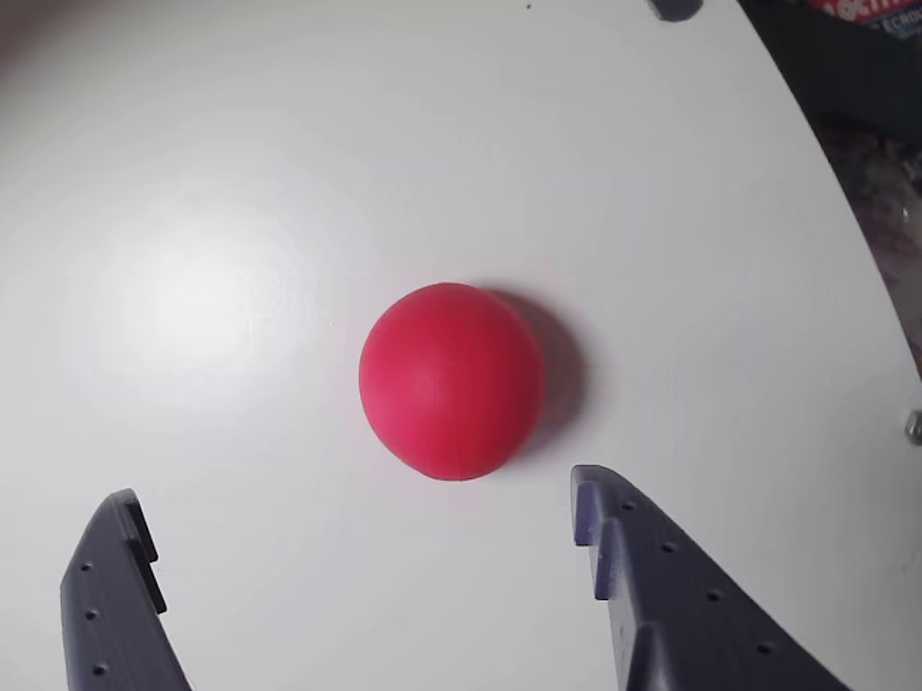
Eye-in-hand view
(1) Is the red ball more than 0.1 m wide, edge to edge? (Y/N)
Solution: N
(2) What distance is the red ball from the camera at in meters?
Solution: 0.232 m
